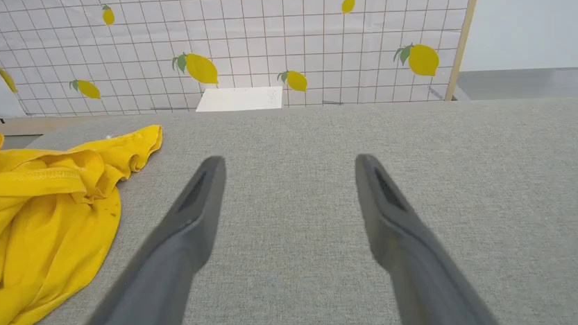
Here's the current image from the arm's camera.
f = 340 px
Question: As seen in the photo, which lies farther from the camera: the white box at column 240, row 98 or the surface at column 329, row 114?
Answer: The white box at column 240, row 98

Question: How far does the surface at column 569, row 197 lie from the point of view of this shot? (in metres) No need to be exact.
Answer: 0.29 m

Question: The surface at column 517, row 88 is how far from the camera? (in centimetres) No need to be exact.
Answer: 117 cm

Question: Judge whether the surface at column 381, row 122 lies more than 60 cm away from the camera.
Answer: No

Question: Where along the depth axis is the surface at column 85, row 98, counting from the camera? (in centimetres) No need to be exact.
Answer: 97 cm

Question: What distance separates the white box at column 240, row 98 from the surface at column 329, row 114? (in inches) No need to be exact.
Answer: 21 in

